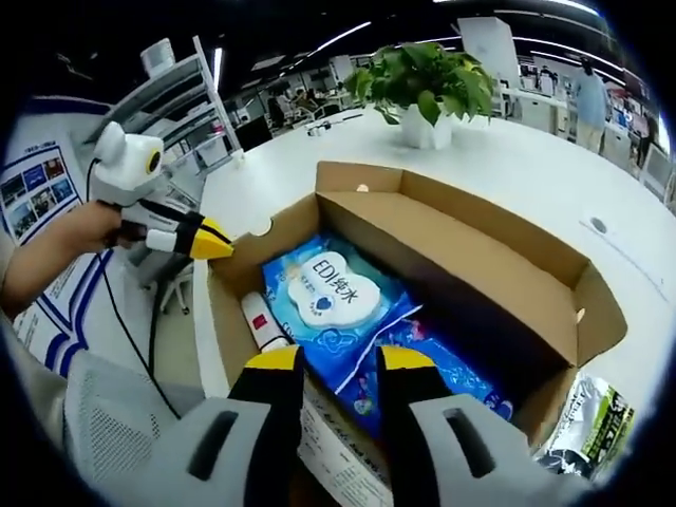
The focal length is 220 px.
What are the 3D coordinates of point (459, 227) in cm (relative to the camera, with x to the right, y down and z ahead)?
(14.0, -2.6, 23.1)

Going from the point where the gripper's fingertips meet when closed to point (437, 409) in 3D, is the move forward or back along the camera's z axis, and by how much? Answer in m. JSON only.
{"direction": "back", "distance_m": 0.077}

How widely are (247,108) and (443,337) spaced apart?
663.3 cm

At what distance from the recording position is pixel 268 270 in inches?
10.01

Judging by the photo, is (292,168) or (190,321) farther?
(190,321)

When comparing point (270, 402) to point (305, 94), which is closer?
point (270, 402)

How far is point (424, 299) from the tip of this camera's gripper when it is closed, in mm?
66

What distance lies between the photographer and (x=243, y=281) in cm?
24.8

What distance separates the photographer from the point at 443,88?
349 millimetres

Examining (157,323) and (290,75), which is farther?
(290,75)

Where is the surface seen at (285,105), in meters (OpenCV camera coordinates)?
(-1.387, -3.758, 4.790)

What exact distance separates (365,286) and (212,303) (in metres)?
0.138

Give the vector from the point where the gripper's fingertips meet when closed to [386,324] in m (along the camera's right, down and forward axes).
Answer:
(0.023, 0.000, 0.027)

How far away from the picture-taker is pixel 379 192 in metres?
0.313

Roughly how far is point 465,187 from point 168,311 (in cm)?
216.6

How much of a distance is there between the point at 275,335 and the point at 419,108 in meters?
0.454

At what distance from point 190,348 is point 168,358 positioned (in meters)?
0.262

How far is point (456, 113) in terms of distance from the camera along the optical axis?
1.265 ft

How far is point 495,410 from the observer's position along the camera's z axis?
8.8cm

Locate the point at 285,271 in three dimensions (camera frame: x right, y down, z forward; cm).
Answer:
(-6.3, 2.6, 25.5)

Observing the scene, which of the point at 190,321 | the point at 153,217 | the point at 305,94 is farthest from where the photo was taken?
the point at 305,94

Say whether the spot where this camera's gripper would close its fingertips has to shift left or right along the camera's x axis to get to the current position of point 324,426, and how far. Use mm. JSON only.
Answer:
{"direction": "left", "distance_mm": 20}

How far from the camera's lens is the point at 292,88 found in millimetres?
4877

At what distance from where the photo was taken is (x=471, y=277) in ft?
0.395

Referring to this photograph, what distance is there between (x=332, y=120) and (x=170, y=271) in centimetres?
177.3

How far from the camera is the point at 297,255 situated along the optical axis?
0.264m

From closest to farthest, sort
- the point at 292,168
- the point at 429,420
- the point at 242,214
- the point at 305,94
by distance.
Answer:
the point at 429,420
the point at 242,214
the point at 292,168
the point at 305,94
